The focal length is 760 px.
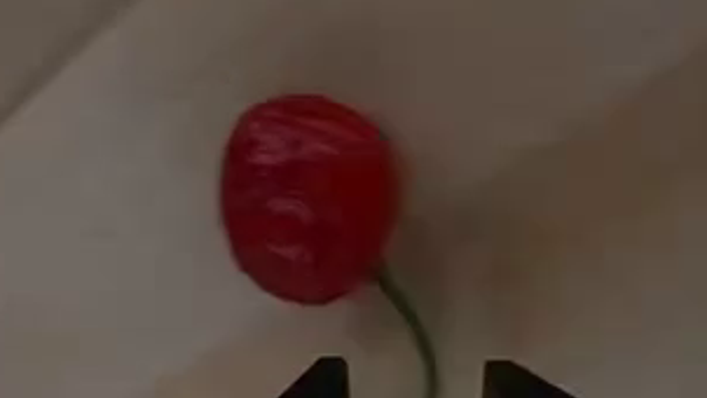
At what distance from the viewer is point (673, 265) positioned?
10.4 cm

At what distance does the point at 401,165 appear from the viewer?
0.340 ft

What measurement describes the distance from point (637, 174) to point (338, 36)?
0.043 metres

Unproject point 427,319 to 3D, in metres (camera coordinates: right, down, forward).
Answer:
(0.011, 0.018, 0.113)

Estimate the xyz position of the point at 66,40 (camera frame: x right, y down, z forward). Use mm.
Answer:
(-39, -21, 104)

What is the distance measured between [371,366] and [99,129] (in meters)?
0.054

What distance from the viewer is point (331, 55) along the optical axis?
0.099 m

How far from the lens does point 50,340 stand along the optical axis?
0.415 feet

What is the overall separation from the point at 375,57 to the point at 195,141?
1.11 inches

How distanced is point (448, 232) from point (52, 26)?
60mm

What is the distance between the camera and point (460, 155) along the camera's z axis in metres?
0.102

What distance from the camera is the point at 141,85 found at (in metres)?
0.105

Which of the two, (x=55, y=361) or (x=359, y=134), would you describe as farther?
(x=55, y=361)

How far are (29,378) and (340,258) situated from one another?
2.76 inches

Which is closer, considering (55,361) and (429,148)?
(429,148)

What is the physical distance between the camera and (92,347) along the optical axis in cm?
12.6

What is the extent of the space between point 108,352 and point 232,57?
57mm

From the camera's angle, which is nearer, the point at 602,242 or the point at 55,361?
the point at 602,242

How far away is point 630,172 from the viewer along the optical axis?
0.099m

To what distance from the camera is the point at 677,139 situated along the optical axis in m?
0.097

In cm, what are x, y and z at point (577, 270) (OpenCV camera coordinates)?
(3.1, 1.0, 10.6)
